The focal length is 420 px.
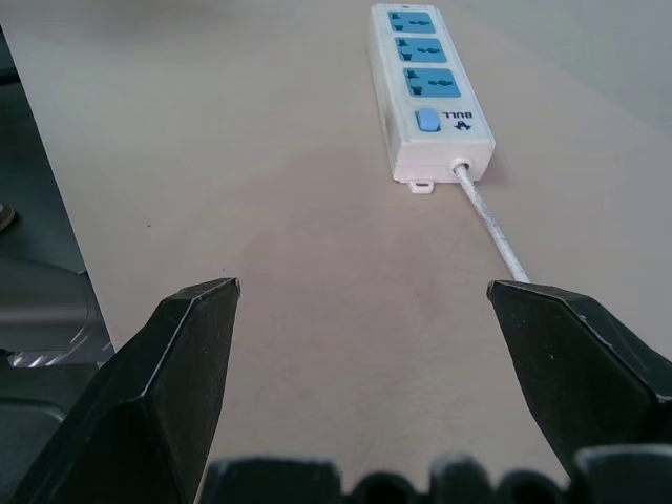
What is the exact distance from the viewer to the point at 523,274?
218 mm

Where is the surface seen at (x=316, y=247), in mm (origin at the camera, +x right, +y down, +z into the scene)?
(-8, -3, 245)

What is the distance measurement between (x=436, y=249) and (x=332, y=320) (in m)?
0.077

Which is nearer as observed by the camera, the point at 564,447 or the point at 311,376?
the point at 564,447

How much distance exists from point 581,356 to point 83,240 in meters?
0.261

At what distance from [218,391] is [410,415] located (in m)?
0.125

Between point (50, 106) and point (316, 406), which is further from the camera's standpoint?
point (50, 106)

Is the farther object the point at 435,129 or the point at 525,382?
the point at 435,129

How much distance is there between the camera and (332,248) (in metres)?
0.244

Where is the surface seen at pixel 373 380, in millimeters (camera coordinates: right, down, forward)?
(21, 61, 197)

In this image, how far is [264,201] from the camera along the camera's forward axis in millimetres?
265

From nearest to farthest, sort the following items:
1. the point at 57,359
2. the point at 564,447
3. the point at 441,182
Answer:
the point at 564,447
the point at 441,182
the point at 57,359

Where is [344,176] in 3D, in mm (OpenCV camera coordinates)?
(10, -50, 280)

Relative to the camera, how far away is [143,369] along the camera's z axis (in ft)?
0.198

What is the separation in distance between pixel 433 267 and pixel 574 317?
166mm

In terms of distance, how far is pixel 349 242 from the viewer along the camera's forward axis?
247mm

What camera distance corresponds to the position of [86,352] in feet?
1.411

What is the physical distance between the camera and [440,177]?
0.853 ft

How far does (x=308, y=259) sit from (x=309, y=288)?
0.019 meters

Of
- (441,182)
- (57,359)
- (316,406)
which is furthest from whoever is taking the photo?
(57,359)

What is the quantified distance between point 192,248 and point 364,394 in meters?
0.129

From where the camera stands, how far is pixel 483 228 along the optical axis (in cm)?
25.5

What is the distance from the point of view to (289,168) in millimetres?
284
